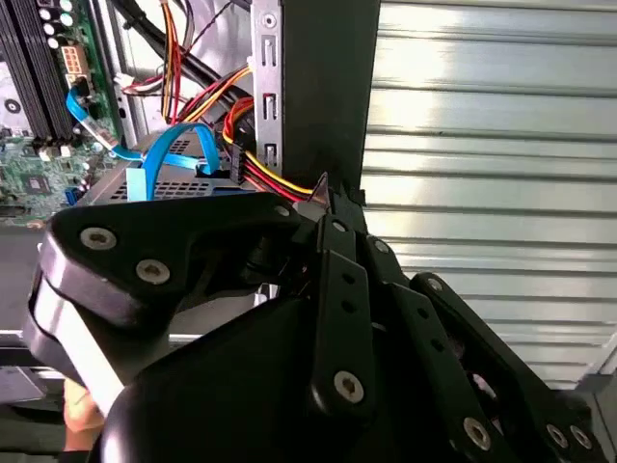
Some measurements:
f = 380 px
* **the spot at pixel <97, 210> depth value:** 3.1in
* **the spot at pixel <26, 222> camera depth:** 14.7in
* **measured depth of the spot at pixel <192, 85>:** 11.2in
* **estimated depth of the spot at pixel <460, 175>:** 14.4in
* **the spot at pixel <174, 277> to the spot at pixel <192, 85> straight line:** 9.8in
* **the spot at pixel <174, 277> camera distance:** 2.9in
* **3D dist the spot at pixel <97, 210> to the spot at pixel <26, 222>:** 14.9in
